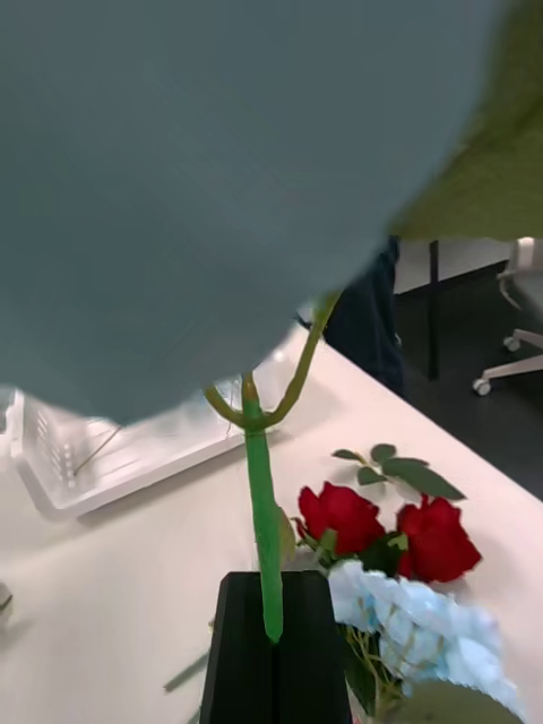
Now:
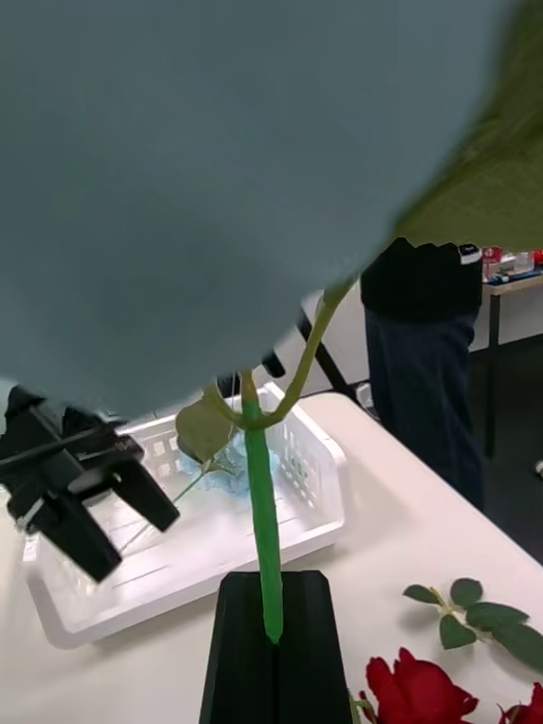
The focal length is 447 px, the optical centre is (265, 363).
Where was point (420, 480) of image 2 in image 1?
[352, 378]
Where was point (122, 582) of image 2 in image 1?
[101, 474]
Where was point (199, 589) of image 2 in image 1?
[168, 470]
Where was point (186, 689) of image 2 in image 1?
[160, 540]
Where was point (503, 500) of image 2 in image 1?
[442, 413]
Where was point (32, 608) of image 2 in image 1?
[22, 502]
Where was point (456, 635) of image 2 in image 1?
[371, 478]
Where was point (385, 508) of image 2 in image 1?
[322, 401]
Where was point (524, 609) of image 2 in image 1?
[426, 459]
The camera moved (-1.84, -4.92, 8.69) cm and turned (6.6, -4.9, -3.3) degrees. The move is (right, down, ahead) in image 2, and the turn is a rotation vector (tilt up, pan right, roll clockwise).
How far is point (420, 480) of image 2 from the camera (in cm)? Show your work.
Match in image 1: (352, 378)
Lens distortion: small
Without the rotation = (352, 378) rotated by (-6.6, 4.9, 3.3) degrees = (391, 437)
Shift in y = 437 − 480 = -43 px
Pixels from centre = 437 − 363 = 74 px
Depth = (focal length × move down − pixels from centre × move ahead) ÷ shift = (447 × (-4.92) − 74 × 8.69) ÷ (-43) = (-2199.24 − 643.06) ÷ (-43) = -2842.3 ÷ (-43) = 66.1 cm
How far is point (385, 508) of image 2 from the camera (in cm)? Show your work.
Match in image 1: (322, 401)
Lens distortion: small
Without the rotation = (322, 401) rotated by (-6.6, 4.9, 3.3) degrees = (359, 459)
Shift in y = 459 − 508 = -49 px
Pixels from centre = 459 − 363 = 96 px
Depth = (focal length × move down − pixels from centre × move ahead) ÷ shift = (447 × (-4.92) − 96 × 8.69) ÷ (-49) = (-2199.24 − 834.24) ÷ (-49) = -3033.48 ÷ (-49) = 61.9 cm
